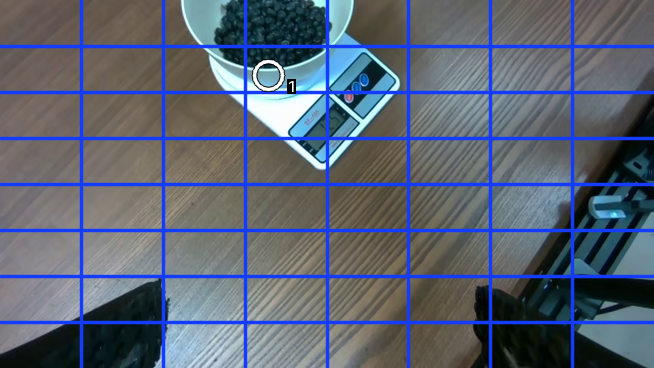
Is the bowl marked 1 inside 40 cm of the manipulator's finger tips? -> Yes.
